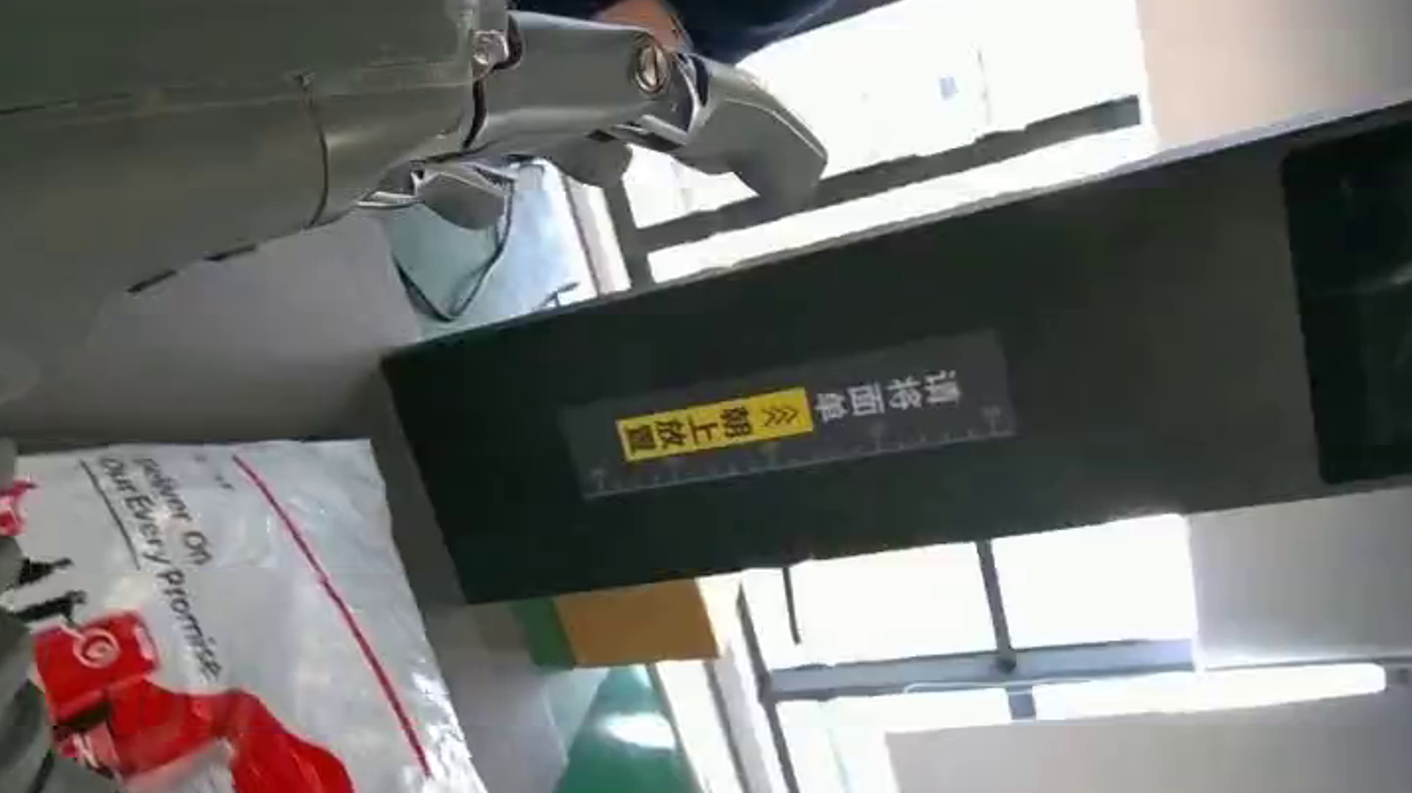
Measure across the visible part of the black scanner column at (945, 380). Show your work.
True size ≈ 14.8 cm
Edge pixels: (909, 225), (982, 539)
Size in the image = √((982 - 909)² + (539 - 225)²) = 322 px
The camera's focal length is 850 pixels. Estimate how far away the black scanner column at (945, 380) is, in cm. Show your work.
Distance from the camera = focal length · true size / size in the image = 850 · 14.8 / 322 = 39.1 cm
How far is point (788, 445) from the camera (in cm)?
40.5
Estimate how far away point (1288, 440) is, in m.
0.336
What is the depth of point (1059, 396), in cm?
35.9
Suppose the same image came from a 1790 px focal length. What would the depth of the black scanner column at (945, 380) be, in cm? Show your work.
Distance from the camera = focal length · true size / size in the image = 1790 · 14.8 / 322 = 82.3 cm
